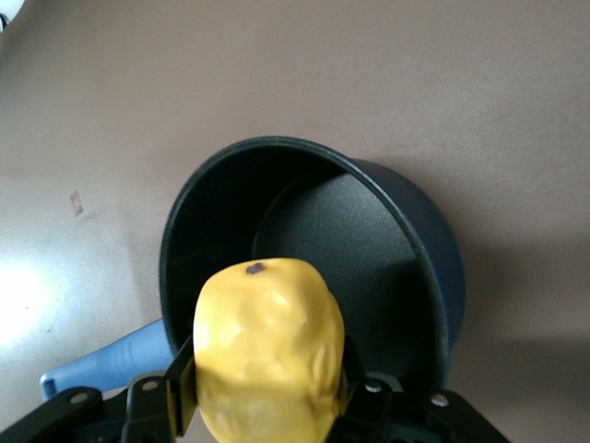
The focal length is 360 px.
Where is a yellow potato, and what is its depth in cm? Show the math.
Pixel: (269, 325)
Endpoints: (194, 350), (342, 350)
Size in the image = 342 - 194 = 148 px
Physical size ≈ 5.3 cm
Depth = focal length · physical size / size in the image = 360 · 5.3 / 148 = 12.9 cm
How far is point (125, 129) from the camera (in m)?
0.389
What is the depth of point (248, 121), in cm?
28.8
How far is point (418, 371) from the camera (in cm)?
20.5
